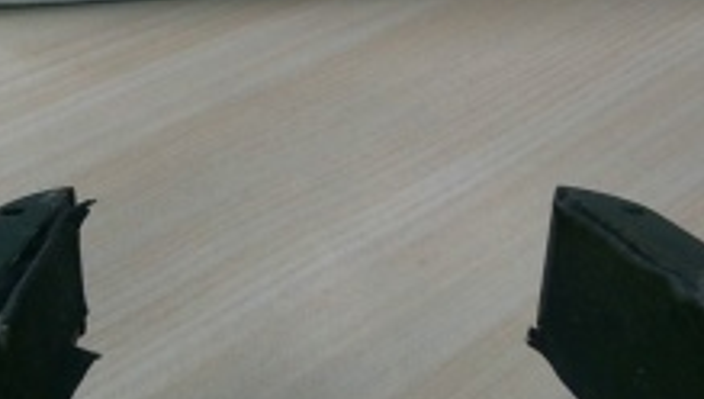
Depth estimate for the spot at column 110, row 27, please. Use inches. 7.2 in.
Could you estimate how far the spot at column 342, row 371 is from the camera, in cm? 14.3 cm.
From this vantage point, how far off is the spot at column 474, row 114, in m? 0.187 m.
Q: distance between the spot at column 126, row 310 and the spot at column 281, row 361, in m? 0.034 m.
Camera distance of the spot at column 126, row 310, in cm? 14.1 cm.
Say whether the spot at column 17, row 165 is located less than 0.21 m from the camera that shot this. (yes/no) Yes.
